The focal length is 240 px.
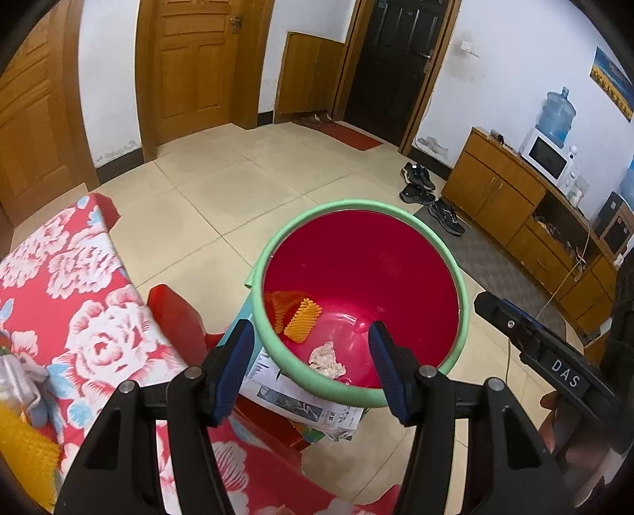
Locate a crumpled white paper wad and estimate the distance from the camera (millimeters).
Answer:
(327,359), 392 millimeters

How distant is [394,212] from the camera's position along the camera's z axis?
302mm

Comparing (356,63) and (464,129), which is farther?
(356,63)

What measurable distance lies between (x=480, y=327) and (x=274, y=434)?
100.5cm

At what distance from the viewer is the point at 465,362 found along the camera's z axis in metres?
0.774

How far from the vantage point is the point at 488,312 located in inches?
5.48

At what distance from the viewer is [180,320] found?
273 millimetres

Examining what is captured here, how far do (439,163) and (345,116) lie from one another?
116.3 centimetres

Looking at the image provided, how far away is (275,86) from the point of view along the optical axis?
1633mm

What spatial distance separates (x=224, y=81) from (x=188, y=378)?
7.086 ft

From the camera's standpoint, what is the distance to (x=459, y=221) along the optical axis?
1.357 meters

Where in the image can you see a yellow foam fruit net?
(302, 321)

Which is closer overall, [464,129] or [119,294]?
[119,294]

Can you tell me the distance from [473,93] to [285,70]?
5.001 ft

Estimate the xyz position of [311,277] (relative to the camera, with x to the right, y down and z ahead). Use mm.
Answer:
(-5, 24, 398)

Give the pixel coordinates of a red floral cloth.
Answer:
[71,277]

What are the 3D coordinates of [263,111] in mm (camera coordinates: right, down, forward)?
(-429, -1276, 1758)

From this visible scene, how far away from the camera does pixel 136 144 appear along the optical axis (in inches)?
43.91

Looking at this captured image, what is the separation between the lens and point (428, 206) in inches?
54.14

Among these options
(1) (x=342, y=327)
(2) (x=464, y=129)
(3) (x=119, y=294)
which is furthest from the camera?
(2) (x=464, y=129)
